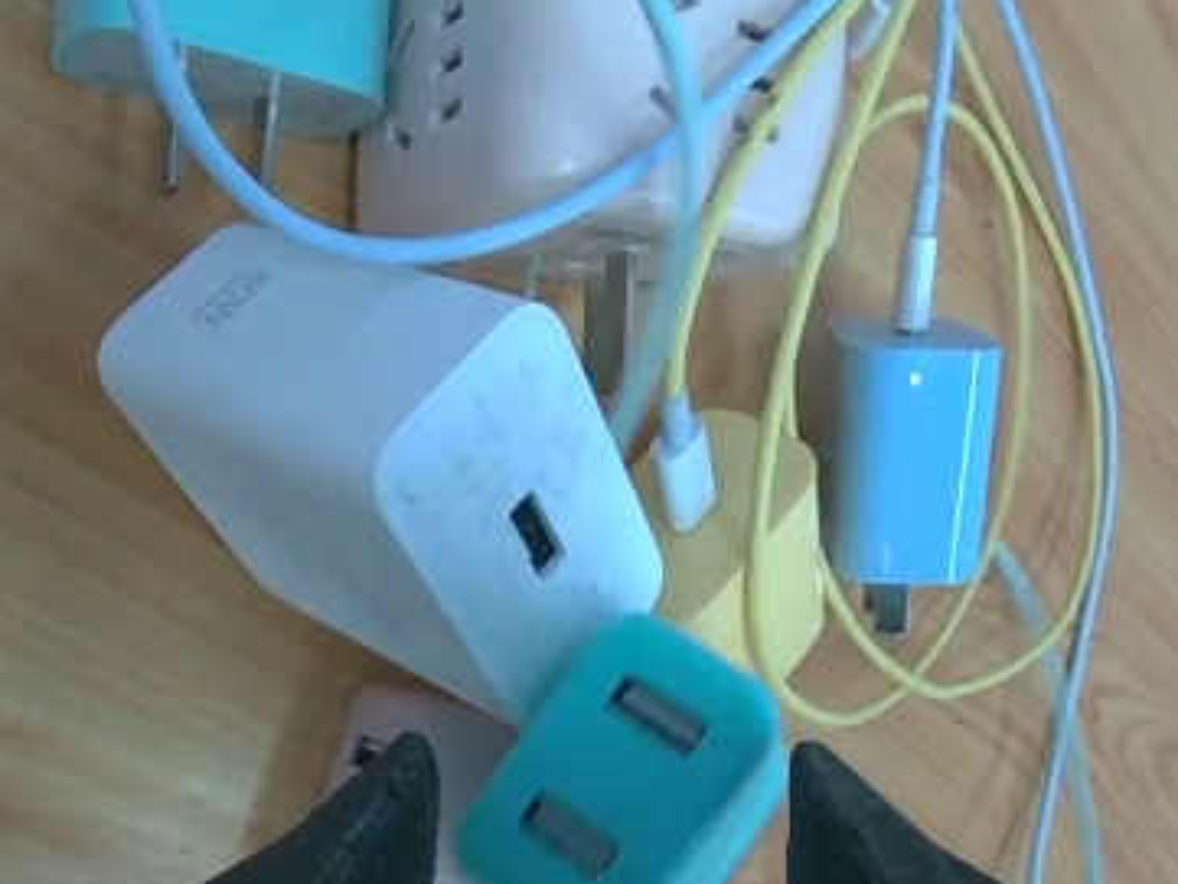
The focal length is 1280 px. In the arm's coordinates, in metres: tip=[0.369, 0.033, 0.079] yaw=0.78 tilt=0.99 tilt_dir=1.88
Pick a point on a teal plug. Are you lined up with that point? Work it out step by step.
Teal plug: pixel (637, 791)
Going straight down, the gripper lands at: (581, 771)
Gap right in the picture ≈ 0.005 m
Gap up in the picture ≈ -0.002 m
Picture right, in the arm's axes = (cos(yaw), sin(yaw)) = (cos(0.78), sin(0.78)) = (0.711, 0.703)
Picture up, in the arm's axes = (-sin(yaw), cos(yaw)) = (-0.703, 0.711)
Move = gap right × picture right + gap up × picture up = 0.005 × (0.711, 0.703) + (-0.002) × (-0.703, 0.711) = (0.005, 0.002) m
Goal = tip + move = (0.369, 0.033) + (0.005, 0.002) = (0.374, 0.035) m
Length of the move = √(0.005² + 0.002²) = 0.005 m
Lined up (within 0.02 m)? 0.005 < 0.02, so yes
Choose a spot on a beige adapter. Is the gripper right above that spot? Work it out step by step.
Beige adapter: pixel (703, 559)
Going straight down, the gripper lands at: (581, 771)
Gap right in the picture ≈ 0.037 m
Gap up in the picture ≈ 0.026 m
Picture right, in the arm's axes = (cos(yaw), sin(yaw)) = (cos(0.78), sin(0.78)) = (0.711, 0.703)
Picture up, in the arm's axes = (-sin(yaw), cos(yaw)) = (-0.703, 0.711)
Move = gap right × picture right + gap up × picture up = 0.037 × (0.711, 0.703) + 0.026 × (-0.703, 0.711) = (0.008, 0.044) m
Goal = tip + move = (0.369, 0.033) + (0.008, 0.044) = (0.377, 0.077) m
Length of the move = √(0.008² + 0.044²) = 0.045 m
Lined up (within 0.02 m)? 0.045 ≥ 0.02, so no
